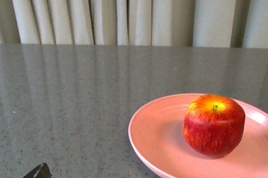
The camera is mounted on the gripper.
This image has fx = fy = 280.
Estimate depth: the plate at [160, 140].
Answer: Seen from the camera, the plate at [160, 140] lies at a depth of 14.4 in.
